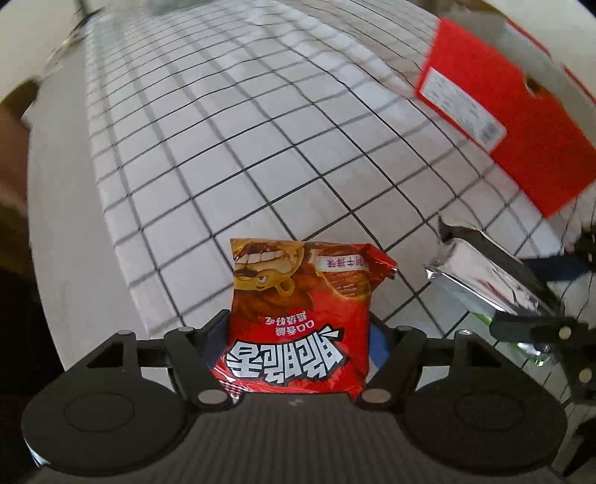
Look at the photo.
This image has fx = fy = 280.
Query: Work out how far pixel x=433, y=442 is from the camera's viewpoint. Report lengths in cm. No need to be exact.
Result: 4 centimeters
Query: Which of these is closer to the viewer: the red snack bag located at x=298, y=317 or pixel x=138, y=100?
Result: the red snack bag located at x=298, y=317
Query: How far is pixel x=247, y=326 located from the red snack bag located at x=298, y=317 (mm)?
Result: 24 millimeters
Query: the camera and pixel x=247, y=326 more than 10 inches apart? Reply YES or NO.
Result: NO
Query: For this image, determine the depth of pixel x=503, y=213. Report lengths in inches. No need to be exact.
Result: 8 inches
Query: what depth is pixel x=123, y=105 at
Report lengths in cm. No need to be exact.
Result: 25 centimeters
